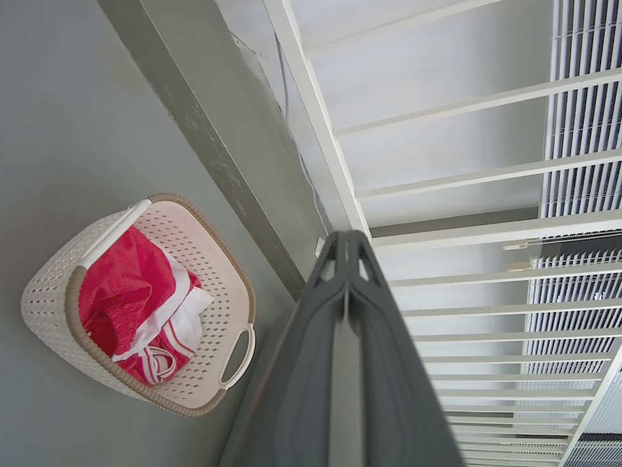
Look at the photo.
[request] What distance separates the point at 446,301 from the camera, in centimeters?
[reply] I'd estimate 118.4 cm.
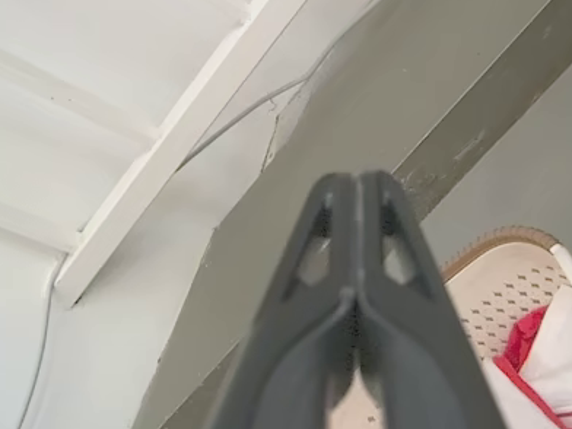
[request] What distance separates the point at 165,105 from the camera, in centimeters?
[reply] I'd estimate 105.1 cm.
